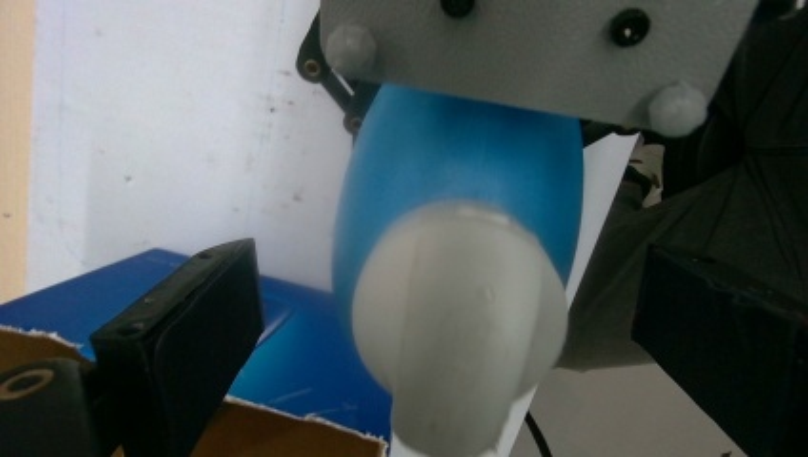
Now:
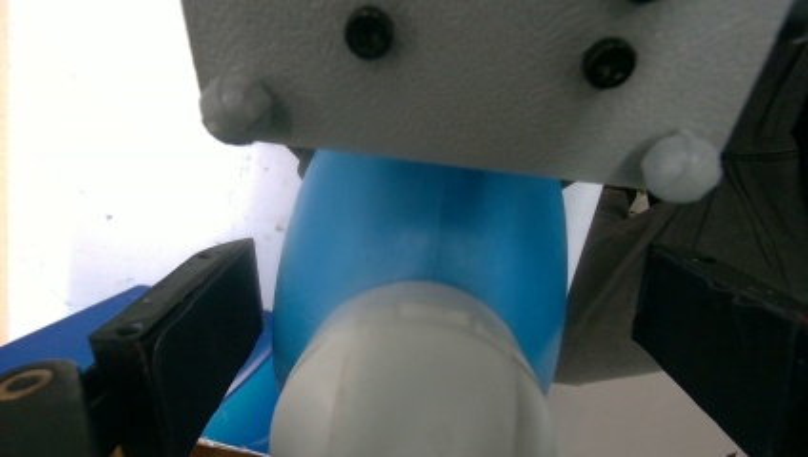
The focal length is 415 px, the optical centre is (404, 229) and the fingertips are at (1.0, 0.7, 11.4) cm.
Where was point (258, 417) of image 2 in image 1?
[280, 373]
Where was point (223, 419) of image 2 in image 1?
[239, 379]
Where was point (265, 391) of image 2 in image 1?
[288, 348]
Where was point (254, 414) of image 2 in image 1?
[277, 369]
